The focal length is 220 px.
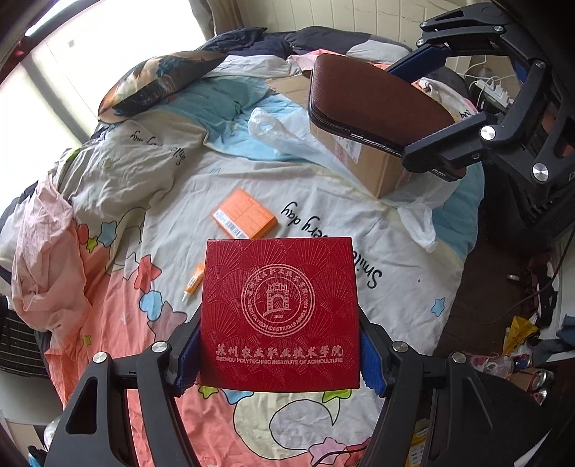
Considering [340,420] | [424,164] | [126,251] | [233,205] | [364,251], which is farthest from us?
[126,251]

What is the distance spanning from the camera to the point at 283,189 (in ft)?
1.342

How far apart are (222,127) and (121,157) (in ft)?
0.884

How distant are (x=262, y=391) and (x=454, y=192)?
486 mm

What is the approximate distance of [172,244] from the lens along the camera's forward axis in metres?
0.397

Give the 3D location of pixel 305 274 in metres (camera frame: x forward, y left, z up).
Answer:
(0.091, -0.011, -0.012)

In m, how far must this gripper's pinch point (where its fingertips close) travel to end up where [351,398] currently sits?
0.240

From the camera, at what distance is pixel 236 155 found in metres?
0.459

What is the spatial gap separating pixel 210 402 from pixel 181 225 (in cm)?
33.2

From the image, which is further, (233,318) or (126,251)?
(126,251)

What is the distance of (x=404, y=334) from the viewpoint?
27.0 centimetres

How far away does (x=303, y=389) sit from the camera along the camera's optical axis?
0.245 ft

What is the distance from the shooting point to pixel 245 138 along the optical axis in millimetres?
490

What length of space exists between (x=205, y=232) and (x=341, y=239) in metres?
0.343

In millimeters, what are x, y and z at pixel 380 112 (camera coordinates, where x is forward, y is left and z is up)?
(83, -48, 63)

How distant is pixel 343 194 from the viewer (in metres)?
0.377

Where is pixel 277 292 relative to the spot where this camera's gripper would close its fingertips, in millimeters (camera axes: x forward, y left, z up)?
(-41, 0, 16)

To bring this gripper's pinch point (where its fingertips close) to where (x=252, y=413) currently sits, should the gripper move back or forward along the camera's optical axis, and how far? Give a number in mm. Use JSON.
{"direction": "forward", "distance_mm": 129}

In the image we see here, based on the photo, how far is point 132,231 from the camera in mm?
439

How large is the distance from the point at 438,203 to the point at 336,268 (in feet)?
1.096

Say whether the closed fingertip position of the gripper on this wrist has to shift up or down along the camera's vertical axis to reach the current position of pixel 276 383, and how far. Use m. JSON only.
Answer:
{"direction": "down", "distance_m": 0.020}

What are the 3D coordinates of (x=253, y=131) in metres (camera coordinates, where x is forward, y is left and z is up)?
(0.397, 0.051, 0.228)

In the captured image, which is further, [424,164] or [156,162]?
[156,162]

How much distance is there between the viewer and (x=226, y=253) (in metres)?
0.097

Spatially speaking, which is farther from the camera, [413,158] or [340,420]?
[340,420]

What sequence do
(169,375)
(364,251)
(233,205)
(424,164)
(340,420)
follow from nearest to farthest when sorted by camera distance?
1. (169,375)
2. (424,164)
3. (340,420)
4. (364,251)
5. (233,205)

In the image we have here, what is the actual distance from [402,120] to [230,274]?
111mm
